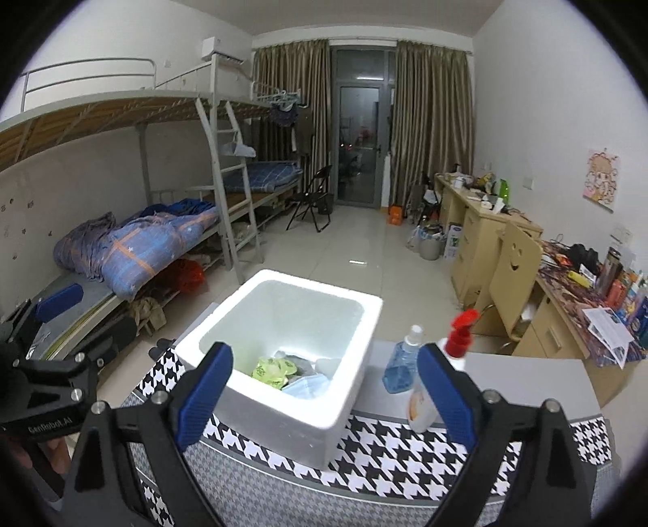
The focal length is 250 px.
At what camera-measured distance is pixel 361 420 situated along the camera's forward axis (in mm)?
309

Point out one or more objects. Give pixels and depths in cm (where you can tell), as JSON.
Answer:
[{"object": "black-and-white houndstooth cloth", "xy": [388, 458], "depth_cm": 25.6}, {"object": "metal bunk bed", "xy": [170, 121], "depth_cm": 187.7}, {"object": "pale blue face mask", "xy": [306, 384], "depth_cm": 28.2}, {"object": "red pump", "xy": [425, 401]}]

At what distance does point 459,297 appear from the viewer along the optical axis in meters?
1.729

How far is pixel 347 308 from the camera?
11.82 inches

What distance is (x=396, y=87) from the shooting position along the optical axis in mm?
2606

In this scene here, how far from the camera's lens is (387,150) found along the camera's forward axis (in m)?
3.230

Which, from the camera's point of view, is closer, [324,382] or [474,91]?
[324,382]

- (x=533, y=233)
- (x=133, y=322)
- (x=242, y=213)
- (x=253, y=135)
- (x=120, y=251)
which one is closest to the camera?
(x=133, y=322)

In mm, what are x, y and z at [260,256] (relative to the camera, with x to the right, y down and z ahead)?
(-583, -180, 2201)

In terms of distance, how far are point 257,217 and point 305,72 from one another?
2.319 metres

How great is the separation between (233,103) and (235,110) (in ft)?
1.745

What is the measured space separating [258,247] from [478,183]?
7.832 feet

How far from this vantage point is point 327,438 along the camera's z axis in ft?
0.553

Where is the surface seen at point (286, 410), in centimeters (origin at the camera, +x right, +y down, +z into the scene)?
(-2.9, 10.3, 16.9)

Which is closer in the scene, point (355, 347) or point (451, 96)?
point (355, 347)

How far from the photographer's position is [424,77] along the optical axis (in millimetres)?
2380

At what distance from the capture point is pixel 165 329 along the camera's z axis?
1.409 meters

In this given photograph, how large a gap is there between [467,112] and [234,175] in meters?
3.354
